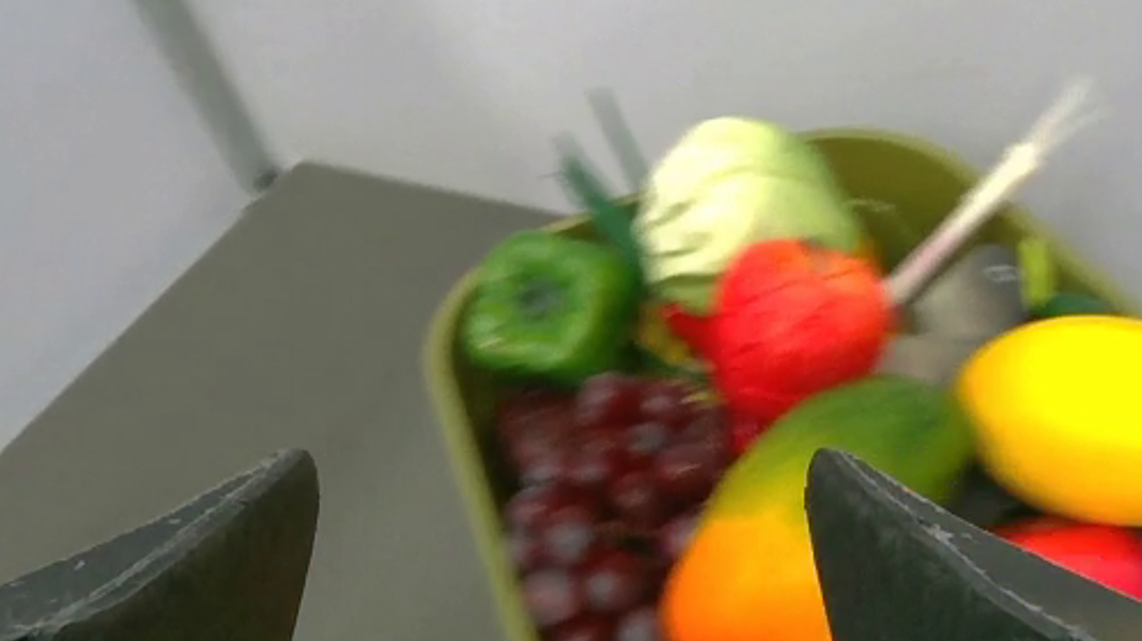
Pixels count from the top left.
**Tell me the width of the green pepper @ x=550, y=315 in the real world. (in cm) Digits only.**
7.4

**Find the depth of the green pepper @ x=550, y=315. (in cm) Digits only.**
40.6

